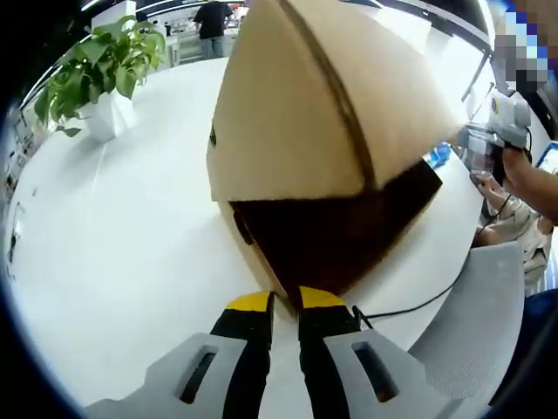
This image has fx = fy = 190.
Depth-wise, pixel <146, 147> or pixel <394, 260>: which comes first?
pixel <394, 260>
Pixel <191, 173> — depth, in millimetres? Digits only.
253
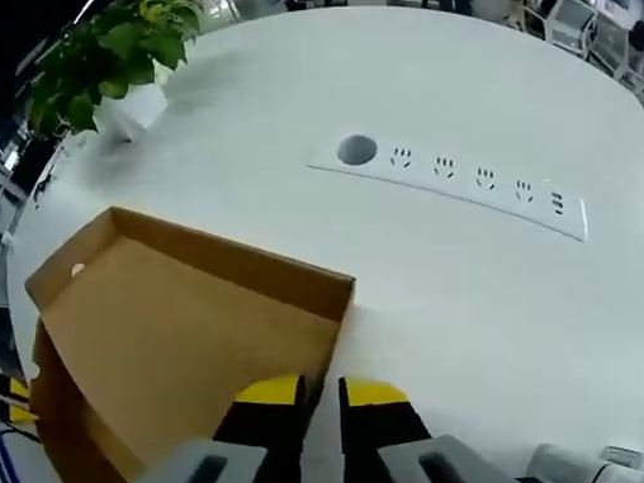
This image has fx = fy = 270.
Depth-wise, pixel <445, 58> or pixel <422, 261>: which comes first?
pixel <422, 261>
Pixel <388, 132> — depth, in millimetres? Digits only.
261
